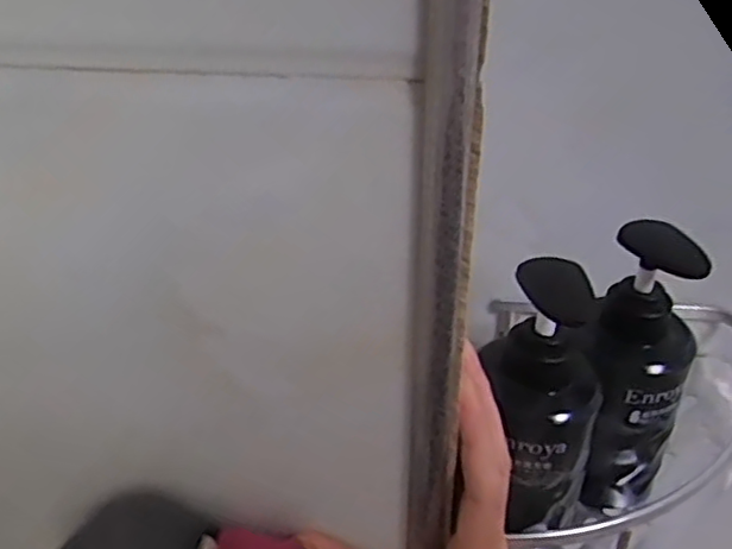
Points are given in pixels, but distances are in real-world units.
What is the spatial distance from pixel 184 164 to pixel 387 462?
0.150 metres

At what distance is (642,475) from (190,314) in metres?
0.320

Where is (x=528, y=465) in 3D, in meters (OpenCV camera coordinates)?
(0.082, 0.097, 0.391)

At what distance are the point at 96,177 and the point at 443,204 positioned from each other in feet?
0.371

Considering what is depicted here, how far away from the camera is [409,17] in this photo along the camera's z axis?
21.8 cm

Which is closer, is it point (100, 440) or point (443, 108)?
point (443, 108)

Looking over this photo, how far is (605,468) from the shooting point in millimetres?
460

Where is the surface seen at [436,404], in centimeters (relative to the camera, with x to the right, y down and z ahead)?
(2.7, 5.0, 29.3)

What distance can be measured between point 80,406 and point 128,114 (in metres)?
0.139

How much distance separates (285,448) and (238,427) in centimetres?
2.2

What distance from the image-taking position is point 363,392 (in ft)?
0.974

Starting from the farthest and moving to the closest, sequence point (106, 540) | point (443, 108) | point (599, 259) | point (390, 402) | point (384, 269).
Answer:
point (599, 259), point (106, 540), point (390, 402), point (384, 269), point (443, 108)

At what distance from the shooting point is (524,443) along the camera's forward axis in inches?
15.21

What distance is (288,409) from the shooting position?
0.307 m

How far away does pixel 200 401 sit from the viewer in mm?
310

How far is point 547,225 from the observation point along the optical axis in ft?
1.700

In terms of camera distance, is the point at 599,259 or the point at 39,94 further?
the point at 599,259

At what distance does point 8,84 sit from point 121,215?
0.053 meters

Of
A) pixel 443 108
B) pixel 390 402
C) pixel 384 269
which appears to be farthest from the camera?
pixel 390 402

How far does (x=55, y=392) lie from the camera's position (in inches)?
12.42

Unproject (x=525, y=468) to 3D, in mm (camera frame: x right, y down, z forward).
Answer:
(81, 99, 392)

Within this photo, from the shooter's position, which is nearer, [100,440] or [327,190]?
[327,190]

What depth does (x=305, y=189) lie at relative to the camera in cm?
24.7
